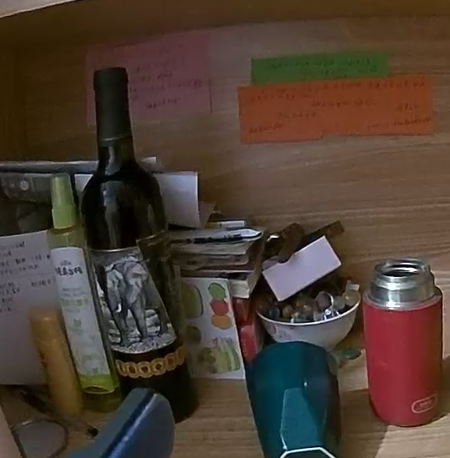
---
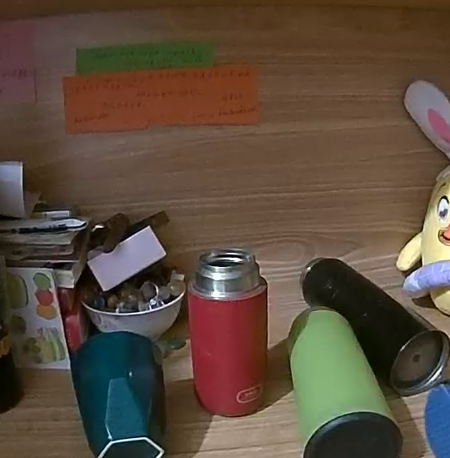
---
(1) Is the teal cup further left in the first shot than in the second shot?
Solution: no
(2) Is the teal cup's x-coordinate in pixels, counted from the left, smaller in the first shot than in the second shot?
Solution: no
